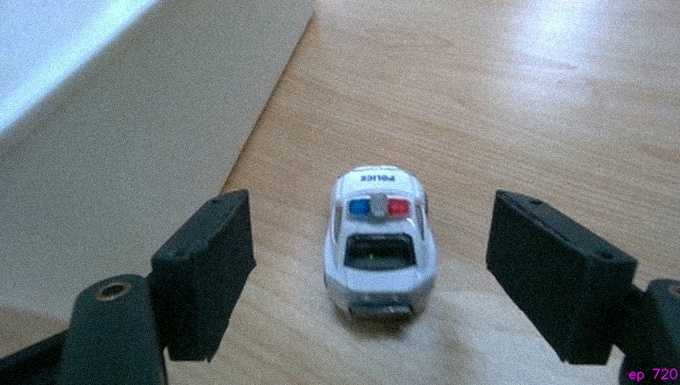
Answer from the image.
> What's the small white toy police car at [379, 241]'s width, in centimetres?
around 3.8 centimeters
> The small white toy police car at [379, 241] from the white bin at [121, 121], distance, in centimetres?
around 8.9 centimeters
